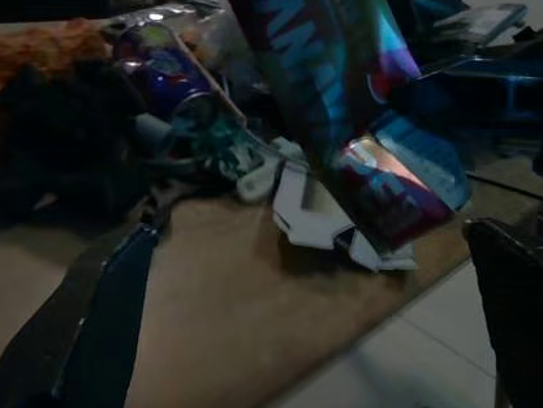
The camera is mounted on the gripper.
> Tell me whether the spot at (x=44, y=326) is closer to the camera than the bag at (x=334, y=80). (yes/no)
yes
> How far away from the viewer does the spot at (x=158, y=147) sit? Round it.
0.41 meters
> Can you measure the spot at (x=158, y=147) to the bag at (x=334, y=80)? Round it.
0.24 meters
